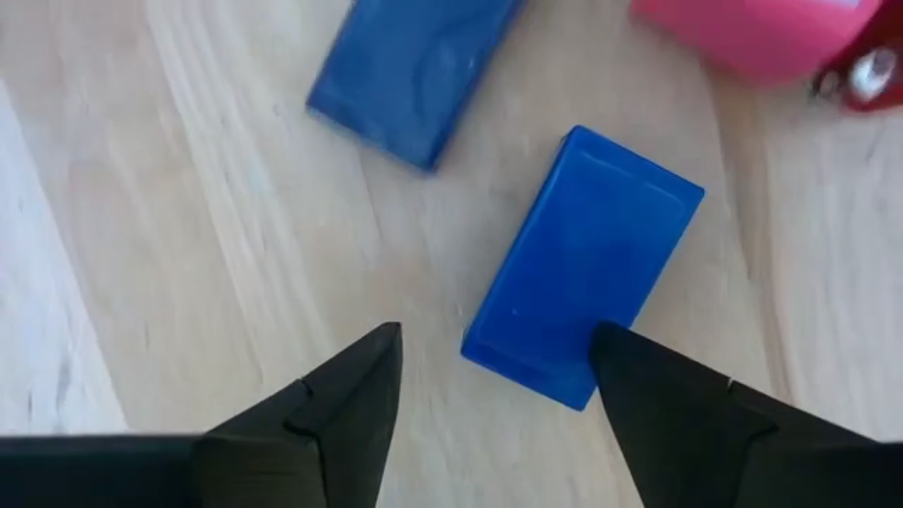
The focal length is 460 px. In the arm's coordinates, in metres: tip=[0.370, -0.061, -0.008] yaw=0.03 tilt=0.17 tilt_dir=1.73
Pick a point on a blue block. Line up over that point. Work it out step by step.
Blue block: pixel (582, 265)
Spot straight below the gripper: (497, 337)
Error right in the image ~ 0.018 m
Error up in the image ~ 0.018 m
Image right, in the arm's axes = (cos(yaw), sin(yaw)) = (cos(0.03), sin(0.03)) = (1.000, 0.030)
Image up, in the arm's axes = (-sin(yaw), cos(yaw)) = (-0.030, 1.000)
Move = error right * image right + error up * image up = 0.018 * (1.000, 0.030) + 0.018 * (-0.030, 1.000) = (0.017, 0.019) m
New position = tip + move = (0.370, -0.061) + (0.017, 0.019) = (0.387, -0.042) m
Length of the move = sqrt(0.017**2 + 0.019**2) = 0.025 m
Lined up before moving (within 0.02 m)? 0.025 >= 0.02, so no
